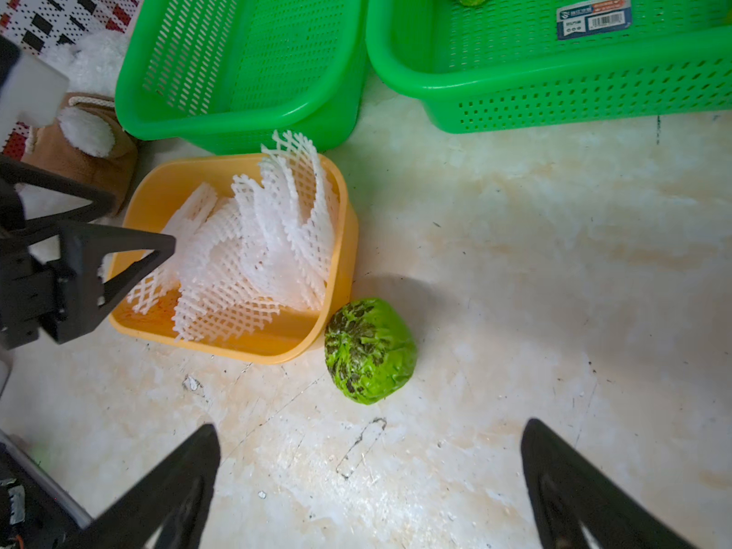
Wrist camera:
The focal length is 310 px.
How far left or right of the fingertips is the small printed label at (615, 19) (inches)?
right: 8.4 inches

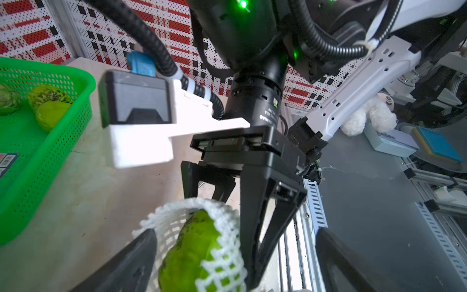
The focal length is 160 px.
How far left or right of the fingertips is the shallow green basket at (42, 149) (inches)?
left: 12.2 inches

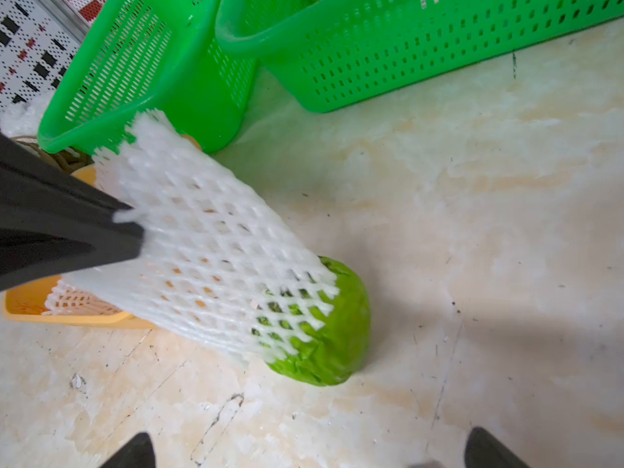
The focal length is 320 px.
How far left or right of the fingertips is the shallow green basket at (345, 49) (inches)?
right: 1.1 inches

